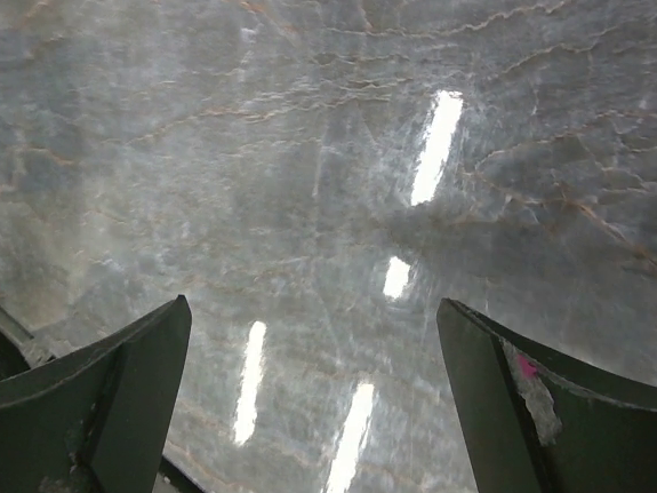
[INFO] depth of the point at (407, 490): 20.2 cm
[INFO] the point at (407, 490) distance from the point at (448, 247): 11.7 cm
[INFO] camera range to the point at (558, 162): 13.9 cm
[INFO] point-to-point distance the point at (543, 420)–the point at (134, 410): 8.8 cm
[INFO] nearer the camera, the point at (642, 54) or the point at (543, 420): the point at (543, 420)
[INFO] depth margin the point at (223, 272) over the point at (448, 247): 7.0 cm
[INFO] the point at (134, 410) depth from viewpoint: 10.3 cm
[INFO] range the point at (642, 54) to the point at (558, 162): 3.4 cm
